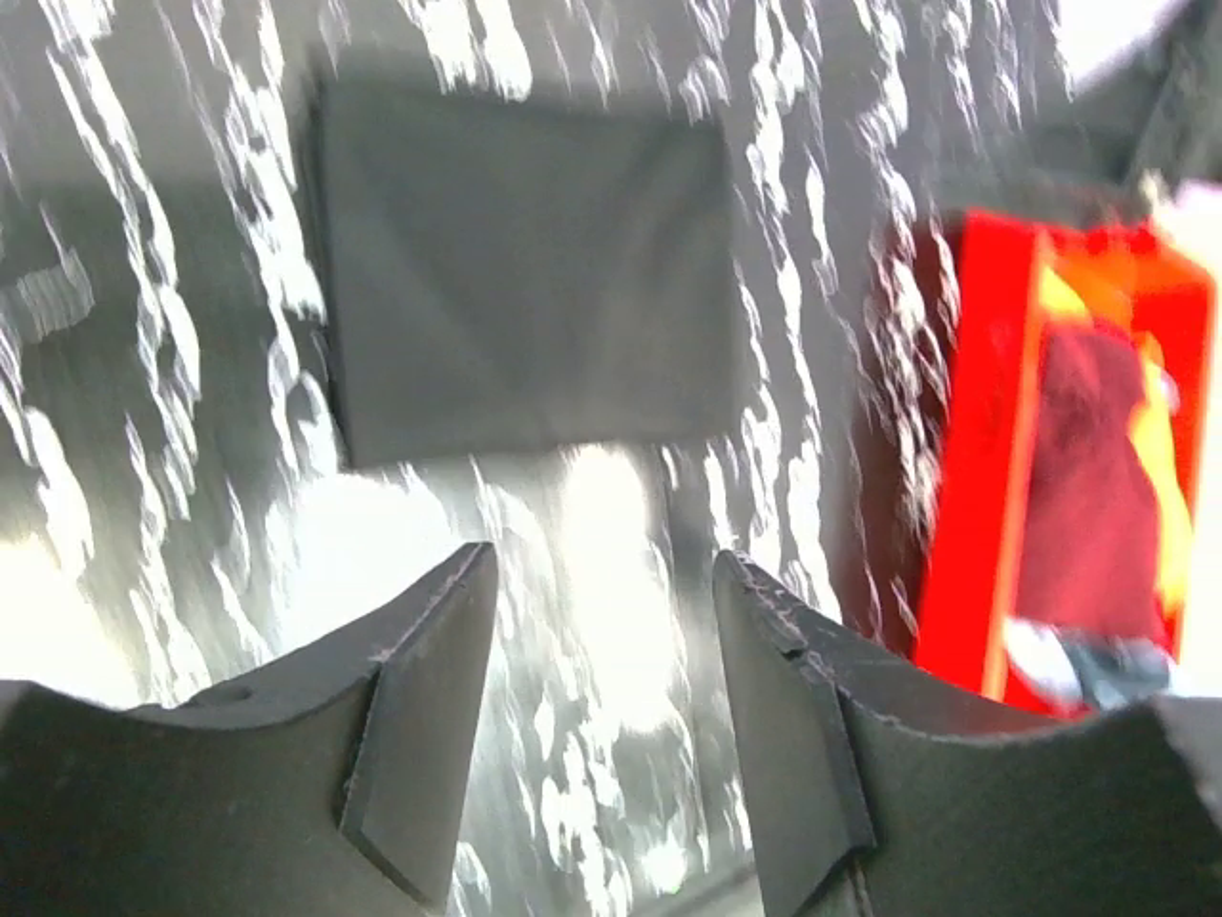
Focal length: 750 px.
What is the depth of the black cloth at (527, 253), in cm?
41.1
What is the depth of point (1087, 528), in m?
0.56
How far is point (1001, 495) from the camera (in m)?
0.53
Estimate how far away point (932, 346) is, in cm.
59.3
